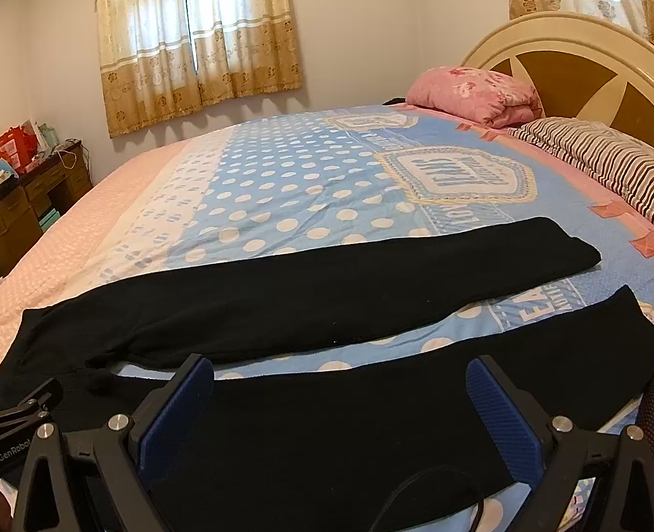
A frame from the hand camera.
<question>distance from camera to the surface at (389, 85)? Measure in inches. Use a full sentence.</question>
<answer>In this image, the depth of the surface at (389, 85) is roughly 82.8 inches.</answer>
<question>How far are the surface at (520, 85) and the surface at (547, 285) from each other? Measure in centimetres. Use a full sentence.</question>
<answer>The distance separating the surface at (520, 85) and the surface at (547, 285) is roughly 127.5 centimetres.</answer>
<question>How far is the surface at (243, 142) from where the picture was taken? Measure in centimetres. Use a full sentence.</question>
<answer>From the viewpoint of this photo, the surface at (243, 142) is 106.1 centimetres away.</answer>
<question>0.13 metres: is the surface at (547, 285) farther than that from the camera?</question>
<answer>yes</answer>
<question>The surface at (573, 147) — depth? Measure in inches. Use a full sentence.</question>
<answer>The surface at (573, 147) sits 26.4 inches from the camera.</answer>
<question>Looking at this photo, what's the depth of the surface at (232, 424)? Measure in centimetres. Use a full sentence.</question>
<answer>The camera is separated from the surface at (232, 424) by 21.4 centimetres.</answer>
